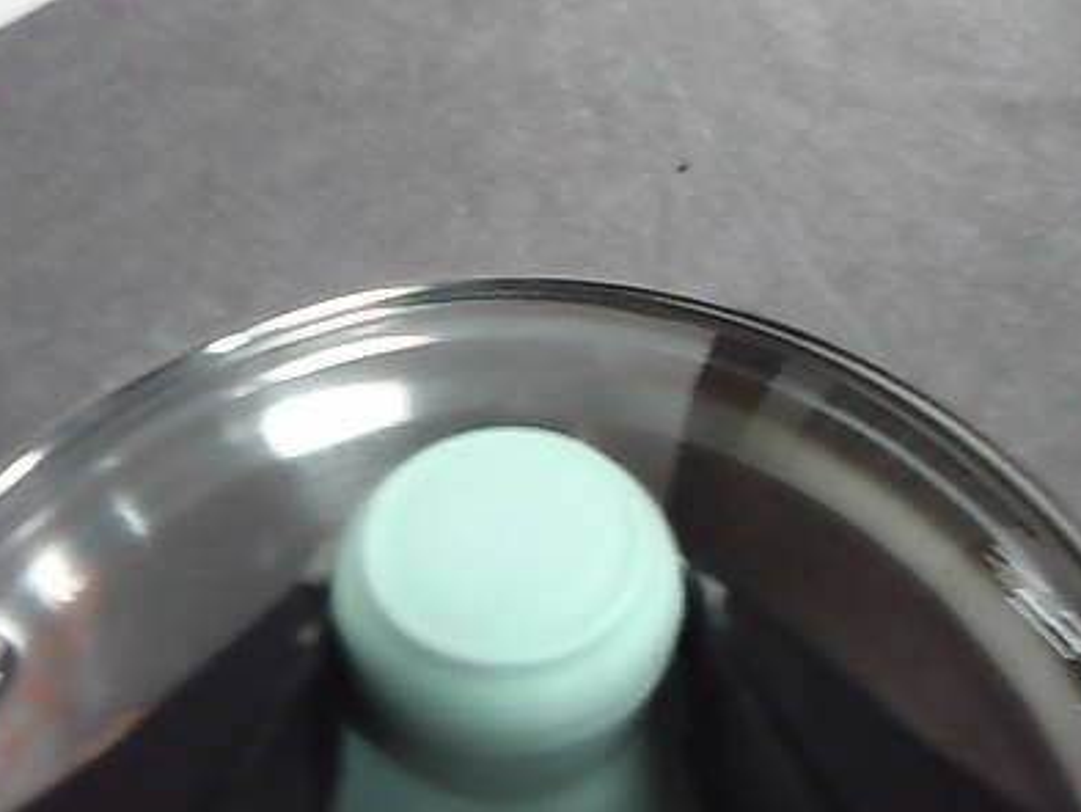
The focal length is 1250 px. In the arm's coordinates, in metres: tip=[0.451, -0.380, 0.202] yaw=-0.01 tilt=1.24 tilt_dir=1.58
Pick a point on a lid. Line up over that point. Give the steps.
Lid: pixel (810, 483)
Spot straight below the gripper: (525, 607)
Gap right in the picture ≈ 0.040 m
Gap up in the picture ≈ 0.047 m
Picture right, in the arm's axes = (cos(yaw), sin(yaw)) = (cos(-0.01), sin(-0.01)) = (1.000, -0.010)
Picture up, in the arm's axes = (-sin(yaw), cos(yaw)) = (0.010, 1.000)
Move = gap right · picture right + gap up · picture up = 0.040 · (1.000, -0.010) + 0.047 · (0.010, 1.000) = (0.040, 0.047) m
New position = tip + move = (0.451, -0.380) + (0.040, 0.047) = (0.491, -0.333) m
Distance to move = √(0.040² + 0.047²) = 0.062 m
Lined up before moving (within 0.02 m)? 0.062 ≥ 0.02, so no
